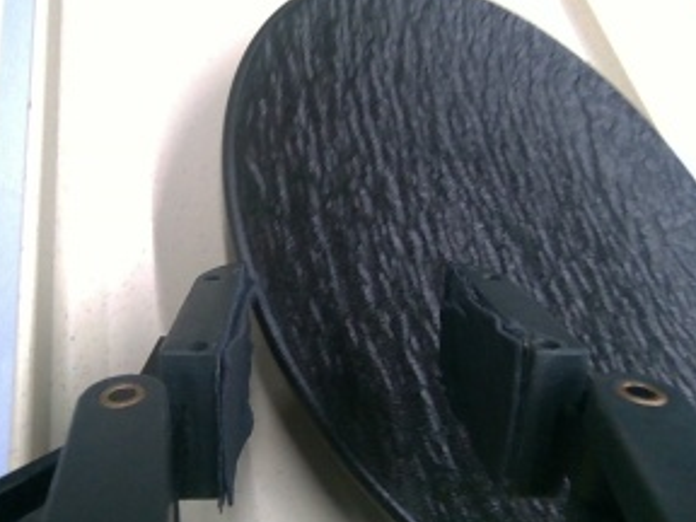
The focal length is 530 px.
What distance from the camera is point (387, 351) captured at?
4.92 inches

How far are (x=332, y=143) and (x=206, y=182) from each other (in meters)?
0.035

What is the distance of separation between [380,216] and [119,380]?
8.8cm

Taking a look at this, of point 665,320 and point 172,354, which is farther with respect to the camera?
point 665,320

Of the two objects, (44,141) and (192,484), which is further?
(44,141)

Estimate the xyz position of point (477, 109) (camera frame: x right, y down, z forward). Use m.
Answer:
(0.044, -0.053, 0.188)

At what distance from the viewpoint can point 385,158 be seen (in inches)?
6.06

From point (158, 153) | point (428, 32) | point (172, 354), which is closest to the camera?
point (172, 354)

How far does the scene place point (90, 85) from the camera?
0.437ft

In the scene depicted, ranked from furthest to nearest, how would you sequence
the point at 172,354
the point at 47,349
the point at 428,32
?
the point at 428,32, the point at 47,349, the point at 172,354

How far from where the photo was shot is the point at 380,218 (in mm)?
139

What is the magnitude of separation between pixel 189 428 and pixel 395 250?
0.079 metres

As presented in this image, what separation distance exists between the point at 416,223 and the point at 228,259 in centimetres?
5.3

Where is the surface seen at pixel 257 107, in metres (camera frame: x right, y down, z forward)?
(-0.023, -0.038, 0.130)

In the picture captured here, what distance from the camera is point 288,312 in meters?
0.109

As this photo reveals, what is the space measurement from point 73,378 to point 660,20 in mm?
436

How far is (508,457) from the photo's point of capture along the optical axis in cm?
7.8

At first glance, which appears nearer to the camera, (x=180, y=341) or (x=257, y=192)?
(x=180, y=341)

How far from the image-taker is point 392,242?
5.36 inches

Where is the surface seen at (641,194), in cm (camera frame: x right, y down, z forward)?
(11.1, -2.5, 21.0)

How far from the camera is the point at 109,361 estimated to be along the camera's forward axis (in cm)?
10.7

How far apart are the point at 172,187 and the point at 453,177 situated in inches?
3.45

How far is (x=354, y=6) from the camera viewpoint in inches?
6.53
